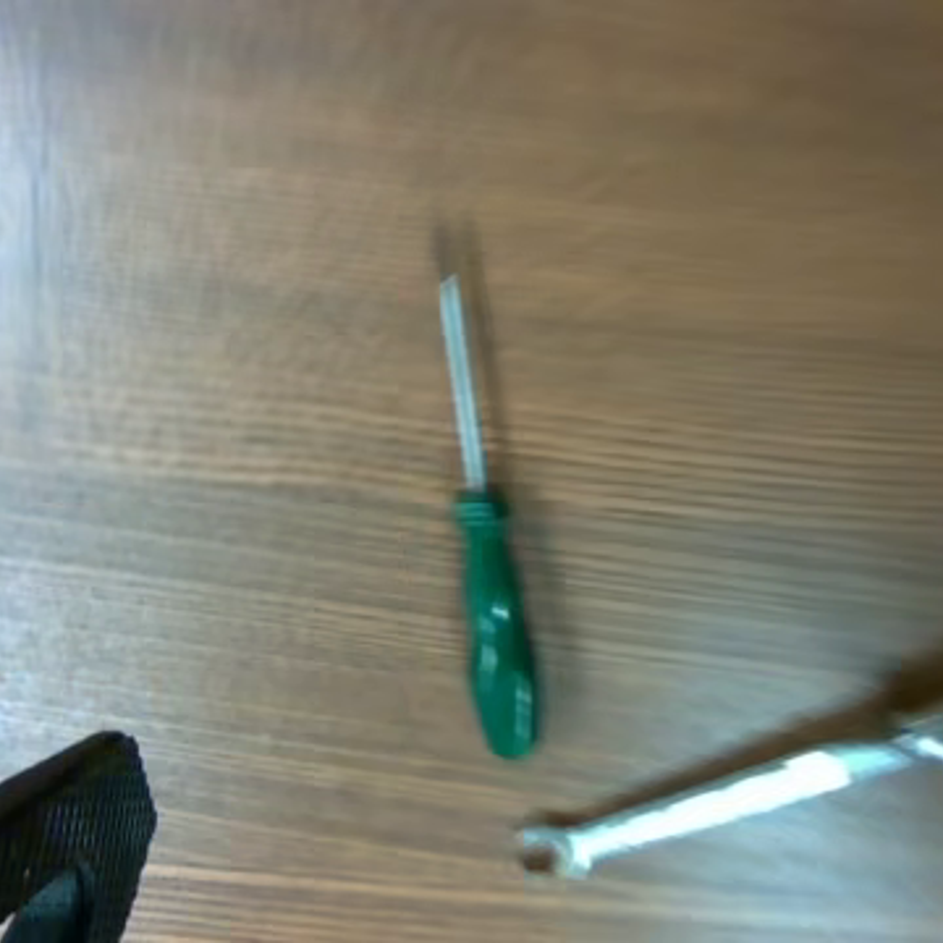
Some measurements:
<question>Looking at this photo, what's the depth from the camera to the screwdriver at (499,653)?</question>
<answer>About 8.4 inches.</answer>
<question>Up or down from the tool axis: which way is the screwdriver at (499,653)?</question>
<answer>Down.</answer>
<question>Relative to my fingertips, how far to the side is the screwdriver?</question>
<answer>Left by 0.6 inches.</answer>
